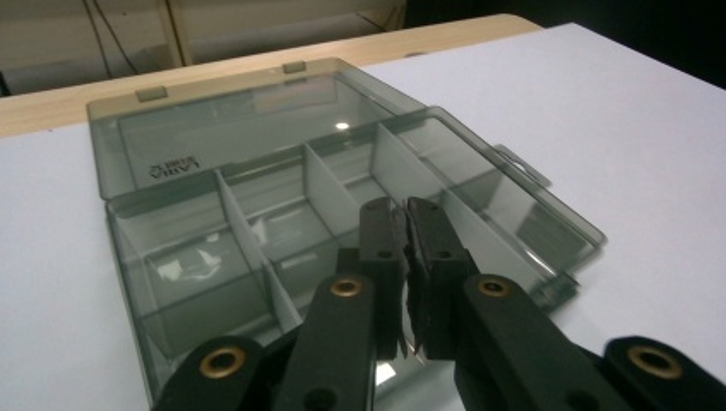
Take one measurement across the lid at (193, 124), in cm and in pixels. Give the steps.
Physical span ≈ 20.5 cm
Endpoints: (94, 152), (368, 76)
Span in the image = sqrt((368 - 94)^2 + (152 - 76)^2) = 284 px
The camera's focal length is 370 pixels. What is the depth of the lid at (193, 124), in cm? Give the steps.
Depth = focal length * physical span / span in the image = 370 * 20.5 / 284 = 26.7 cm
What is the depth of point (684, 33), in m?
0.678
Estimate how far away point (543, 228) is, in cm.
20.2
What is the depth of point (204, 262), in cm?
19.2
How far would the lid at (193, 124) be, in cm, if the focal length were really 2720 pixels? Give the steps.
Depth = focal length * physical span / span in the image = 2720 * 20.5 / 284 = 196.3 cm
